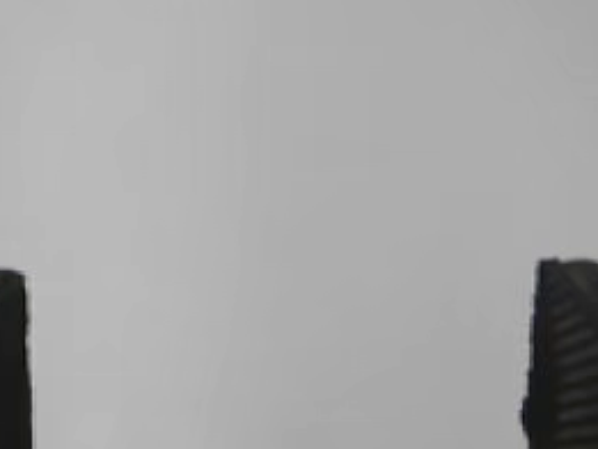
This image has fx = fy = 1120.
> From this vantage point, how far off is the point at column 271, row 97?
43 cm.
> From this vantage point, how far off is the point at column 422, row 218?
41 cm.
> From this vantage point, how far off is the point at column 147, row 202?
40 cm.
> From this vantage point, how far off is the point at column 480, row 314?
39 cm.
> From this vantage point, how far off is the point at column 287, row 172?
42 cm.
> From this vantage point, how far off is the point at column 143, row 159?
41 cm.
